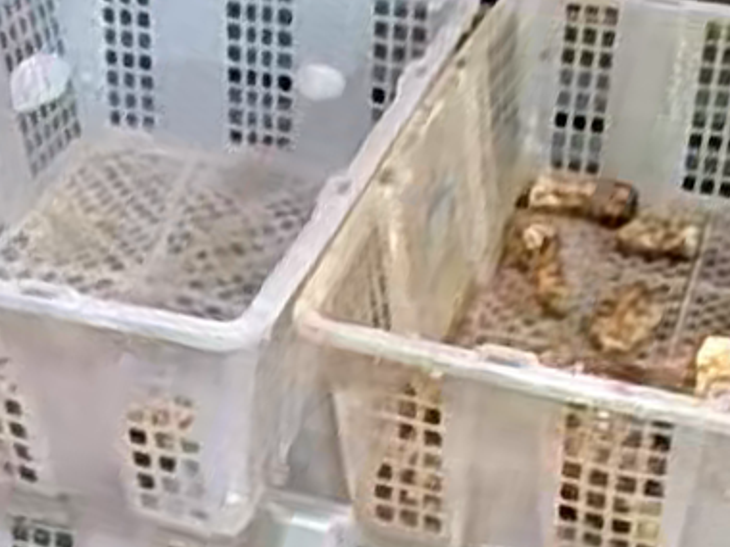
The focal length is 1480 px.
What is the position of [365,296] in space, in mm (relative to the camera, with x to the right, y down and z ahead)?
(1, 14, 868)

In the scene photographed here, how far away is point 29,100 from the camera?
1160 millimetres

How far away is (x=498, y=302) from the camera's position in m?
1.02

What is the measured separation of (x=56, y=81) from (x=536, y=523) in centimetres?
61.7

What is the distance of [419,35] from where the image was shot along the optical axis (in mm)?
1095

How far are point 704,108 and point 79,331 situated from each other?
529 mm

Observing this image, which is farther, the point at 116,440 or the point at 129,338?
the point at 116,440

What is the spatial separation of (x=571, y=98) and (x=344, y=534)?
42.4 centimetres

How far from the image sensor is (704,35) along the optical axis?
1.04 metres

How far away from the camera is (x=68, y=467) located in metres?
0.86

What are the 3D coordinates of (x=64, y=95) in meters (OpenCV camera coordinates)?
(-0.246, -0.146, 1.219)

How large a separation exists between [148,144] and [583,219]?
0.37 metres

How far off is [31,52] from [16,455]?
411mm

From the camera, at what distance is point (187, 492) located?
824mm

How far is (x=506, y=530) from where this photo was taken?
0.80 m

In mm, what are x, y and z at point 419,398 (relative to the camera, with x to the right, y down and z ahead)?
(28, 65, 764)

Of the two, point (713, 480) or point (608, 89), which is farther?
point (608, 89)

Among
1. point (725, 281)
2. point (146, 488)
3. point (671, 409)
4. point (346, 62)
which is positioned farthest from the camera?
point (346, 62)

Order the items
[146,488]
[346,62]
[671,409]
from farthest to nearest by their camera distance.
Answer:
[346,62], [146,488], [671,409]

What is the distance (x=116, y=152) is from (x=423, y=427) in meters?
0.52

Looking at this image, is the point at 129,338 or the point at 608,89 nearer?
the point at 129,338

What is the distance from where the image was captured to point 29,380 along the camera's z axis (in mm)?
816

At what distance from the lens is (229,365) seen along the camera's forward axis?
76.2 cm
